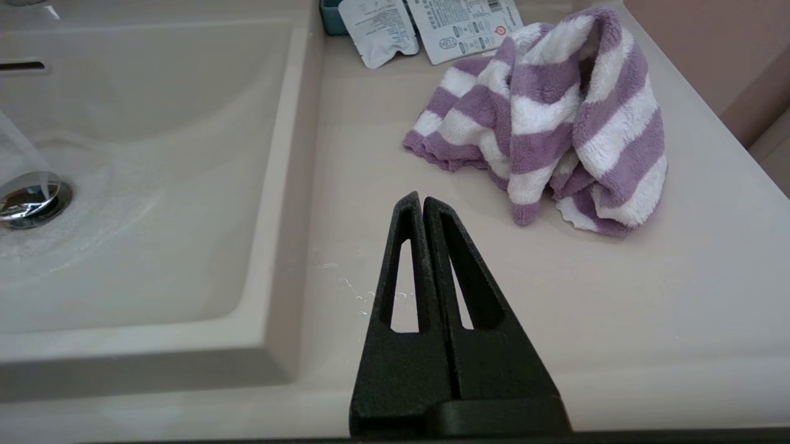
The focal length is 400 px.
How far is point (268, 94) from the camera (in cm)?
39.6
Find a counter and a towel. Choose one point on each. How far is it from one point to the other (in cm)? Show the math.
Counter: at (616, 289), depth ≈ 26.6 cm
Towel: at (555, 117), depth ≈ 26.2 cm
Offset in the image plane ≈ 12.3 cm
Depth offset = 26.6 − 26.2 = 0.4 cm
Straight-line distance = √(offset in the image plane² + depth offset²) = √(12.3² + 0.4²) = 12.3 cm
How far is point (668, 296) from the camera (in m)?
0.261
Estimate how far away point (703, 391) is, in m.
0.224
